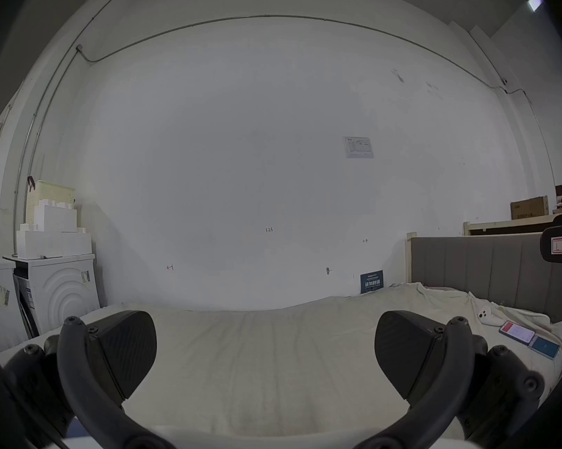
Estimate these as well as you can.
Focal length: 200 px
camera depth of the spot at <403, 100> (centimetres) ... 132.1
the spot at <405, 137> / the spot at <174, 238> distance (centimetres) ... 185.8
the spot at <405, 137>/the spot at <174, 238> farther from lens ... spot at <405, 137>
